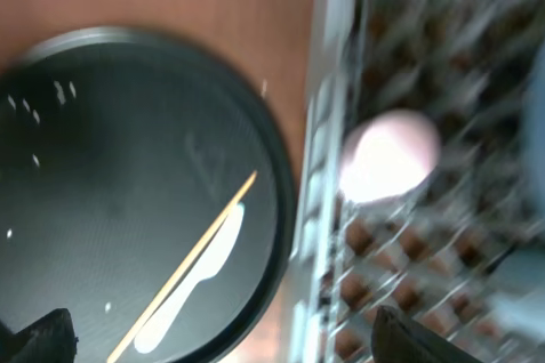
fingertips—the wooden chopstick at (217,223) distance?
approx 28.1 centimetres
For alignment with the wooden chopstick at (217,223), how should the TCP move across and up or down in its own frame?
left: 0.7 centimetres, down: 10.2 centimetres
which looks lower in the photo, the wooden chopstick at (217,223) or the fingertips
the fingertips
